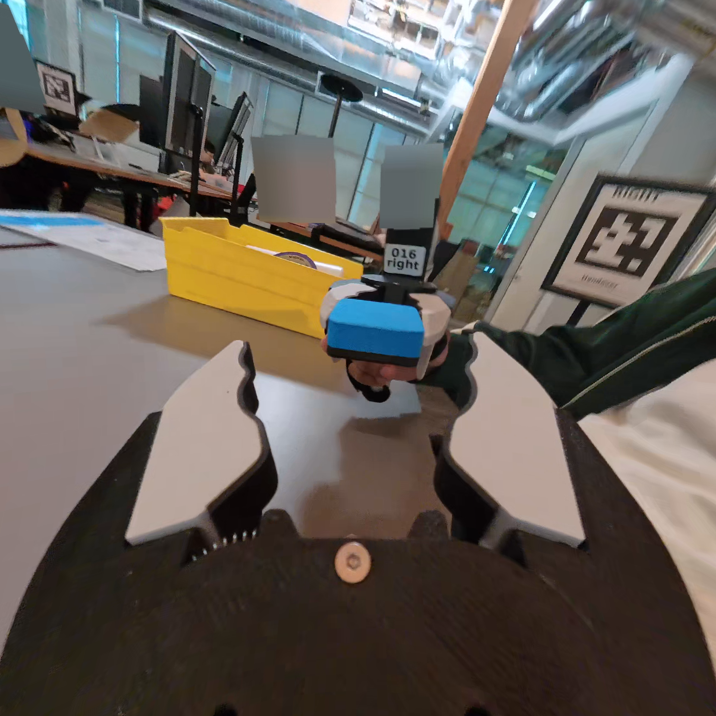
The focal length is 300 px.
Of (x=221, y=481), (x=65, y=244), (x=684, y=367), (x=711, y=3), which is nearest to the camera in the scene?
(x=221, y=481)

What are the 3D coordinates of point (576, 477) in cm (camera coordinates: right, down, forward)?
(4.9, 2.7, 6.8)

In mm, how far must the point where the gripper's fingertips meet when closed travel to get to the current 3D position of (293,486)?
130

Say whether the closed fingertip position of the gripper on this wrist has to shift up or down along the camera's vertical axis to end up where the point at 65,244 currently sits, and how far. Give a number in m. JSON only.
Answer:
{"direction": "up", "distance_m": 0.171}

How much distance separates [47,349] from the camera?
259 mm

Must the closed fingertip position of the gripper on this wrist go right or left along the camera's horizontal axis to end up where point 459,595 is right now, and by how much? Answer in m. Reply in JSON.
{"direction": "right", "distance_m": 0.017}

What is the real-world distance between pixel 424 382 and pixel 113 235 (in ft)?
2.222

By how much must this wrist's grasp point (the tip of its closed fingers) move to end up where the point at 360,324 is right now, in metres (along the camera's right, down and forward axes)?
(0.003, -0.008, 0.010)

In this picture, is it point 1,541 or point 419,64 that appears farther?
point 419,64

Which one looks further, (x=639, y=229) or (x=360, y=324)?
(x=639, y=229)

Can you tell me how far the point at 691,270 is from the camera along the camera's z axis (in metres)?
2.143

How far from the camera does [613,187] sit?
76.0 cm

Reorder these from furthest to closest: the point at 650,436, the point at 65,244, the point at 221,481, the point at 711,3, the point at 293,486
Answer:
1. the point at 711,3
2. the point at 65,244
3. the point at 650,436
4. the point at 293,486
5. the point at 221,481

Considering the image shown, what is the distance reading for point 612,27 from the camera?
220.3 centimetres

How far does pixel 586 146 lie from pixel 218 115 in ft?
17.469

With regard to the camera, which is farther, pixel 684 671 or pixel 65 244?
pixel 65 244

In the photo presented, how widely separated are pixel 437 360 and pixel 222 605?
31.2cm

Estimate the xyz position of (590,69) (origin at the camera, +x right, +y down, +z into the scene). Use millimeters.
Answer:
(1976, -2455, 2553)

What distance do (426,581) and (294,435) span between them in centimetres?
22.4

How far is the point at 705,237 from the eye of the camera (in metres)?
2.131

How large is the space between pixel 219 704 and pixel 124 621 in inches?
0.83

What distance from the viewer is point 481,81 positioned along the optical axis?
232.7cm

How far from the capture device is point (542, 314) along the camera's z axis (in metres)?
2.909

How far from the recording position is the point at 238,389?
3.71 inches

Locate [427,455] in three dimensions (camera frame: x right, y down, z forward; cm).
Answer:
(6.7, 9.5, 29.1)

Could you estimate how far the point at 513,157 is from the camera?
16.082ft

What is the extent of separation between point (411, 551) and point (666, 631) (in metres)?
0.039
